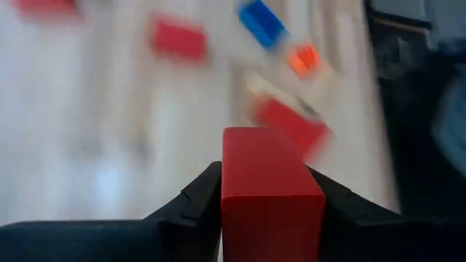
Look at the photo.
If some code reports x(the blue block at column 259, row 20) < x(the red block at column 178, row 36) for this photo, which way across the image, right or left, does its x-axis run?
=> left
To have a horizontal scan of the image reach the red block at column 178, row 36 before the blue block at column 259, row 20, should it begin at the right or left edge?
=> left
